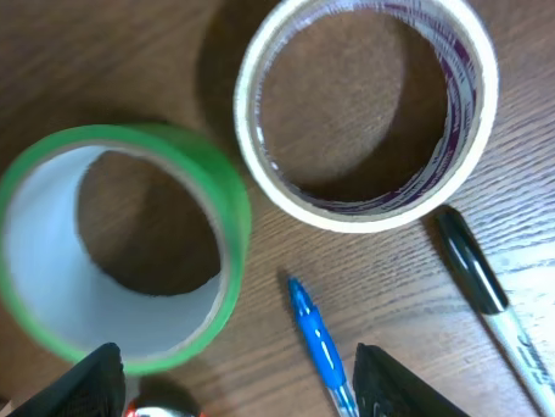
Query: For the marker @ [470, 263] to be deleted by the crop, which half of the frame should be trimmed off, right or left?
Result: Right
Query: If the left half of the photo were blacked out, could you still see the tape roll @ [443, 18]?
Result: Yes
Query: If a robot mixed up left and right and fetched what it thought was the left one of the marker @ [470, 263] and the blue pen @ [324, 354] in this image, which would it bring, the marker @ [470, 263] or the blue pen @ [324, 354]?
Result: The marker
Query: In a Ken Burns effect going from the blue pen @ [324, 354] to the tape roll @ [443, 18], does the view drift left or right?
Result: Right
